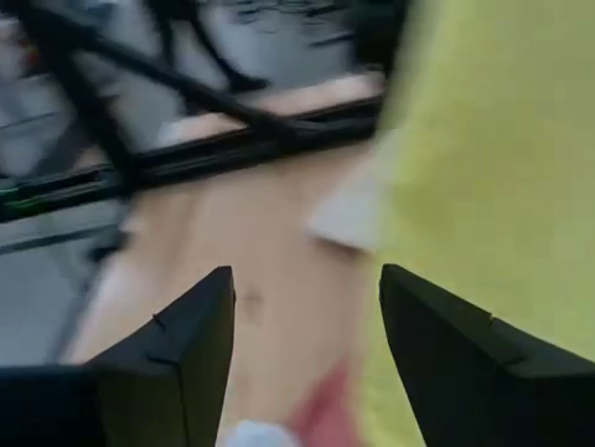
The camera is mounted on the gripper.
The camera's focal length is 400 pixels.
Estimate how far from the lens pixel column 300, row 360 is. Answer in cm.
29.4 cm
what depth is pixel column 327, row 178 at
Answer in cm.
44.4 cm
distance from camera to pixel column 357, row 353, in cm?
28.6 cm
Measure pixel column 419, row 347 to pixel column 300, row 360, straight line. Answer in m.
0.222 m
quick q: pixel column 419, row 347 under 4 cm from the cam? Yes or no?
no
